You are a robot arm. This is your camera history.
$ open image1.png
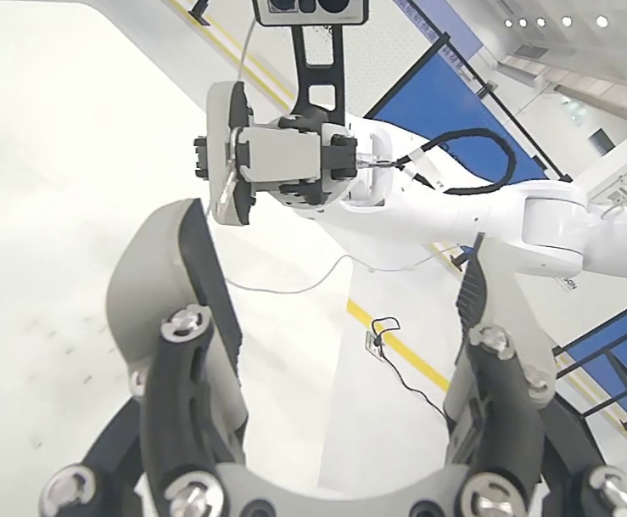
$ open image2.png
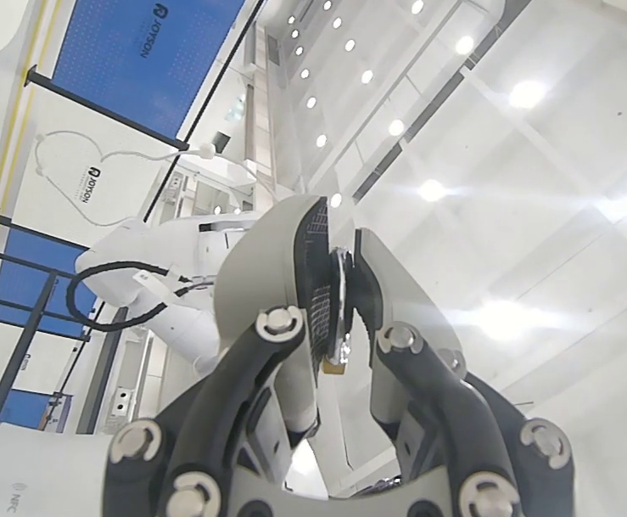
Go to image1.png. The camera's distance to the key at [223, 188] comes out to 0.7 ft.
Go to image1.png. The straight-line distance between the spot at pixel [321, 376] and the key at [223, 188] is 1.2 ft.
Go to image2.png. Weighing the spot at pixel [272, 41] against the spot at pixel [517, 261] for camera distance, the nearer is the spot at pixel [517, 261].
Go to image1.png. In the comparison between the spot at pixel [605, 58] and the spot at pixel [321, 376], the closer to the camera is the spot at pixel [321, 376].
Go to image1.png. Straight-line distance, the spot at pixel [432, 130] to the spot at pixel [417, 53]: 1.9 ft.
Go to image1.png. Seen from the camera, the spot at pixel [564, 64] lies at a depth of 18.9 ft.
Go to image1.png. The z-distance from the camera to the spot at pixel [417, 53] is 9.3 ft.
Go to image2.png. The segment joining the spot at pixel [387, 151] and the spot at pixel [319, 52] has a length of 17.7 ft.
